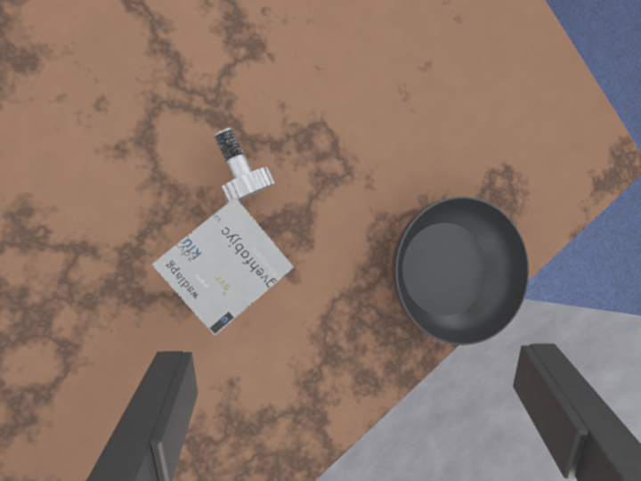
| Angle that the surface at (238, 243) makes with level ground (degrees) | 0 |
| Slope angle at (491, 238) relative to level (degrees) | 44 |
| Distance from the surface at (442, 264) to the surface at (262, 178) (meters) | 0.214 |
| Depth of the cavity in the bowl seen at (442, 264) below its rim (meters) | 0.038 |
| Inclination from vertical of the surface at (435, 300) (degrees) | 90 |
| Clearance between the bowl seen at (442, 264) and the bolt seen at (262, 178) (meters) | 0.130 |
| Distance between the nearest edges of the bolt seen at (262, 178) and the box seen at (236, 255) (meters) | 0.009 |
